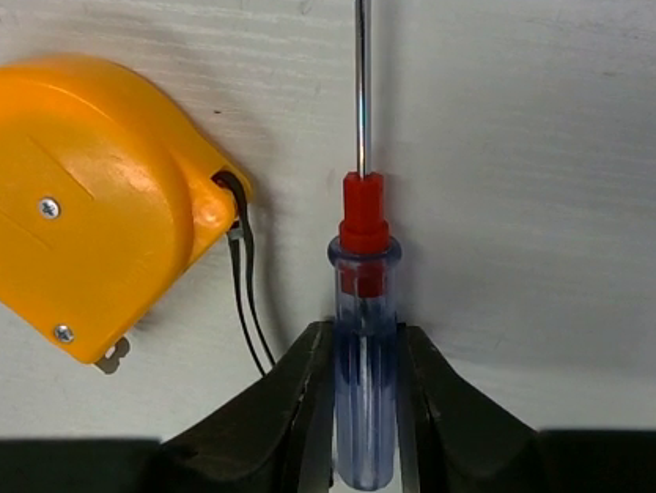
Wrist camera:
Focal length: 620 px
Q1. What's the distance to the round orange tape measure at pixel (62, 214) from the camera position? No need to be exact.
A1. ~12cm

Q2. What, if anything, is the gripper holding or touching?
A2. The black gripper fingers are closed around the transparent handle of a screwdriver.

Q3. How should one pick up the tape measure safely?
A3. It should be grasped firmly by its rigid casing rather than by its cord or the exposed metal tip.

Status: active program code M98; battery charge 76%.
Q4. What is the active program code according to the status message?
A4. The code is M98.

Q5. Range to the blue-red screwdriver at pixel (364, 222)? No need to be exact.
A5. ~13cm

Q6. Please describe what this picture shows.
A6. The picture shows a screwdriver with a clear bluish handle and a red collar between two black gripper fingers, beside a yellow-orange tape measure with a black cord on a pale surface.

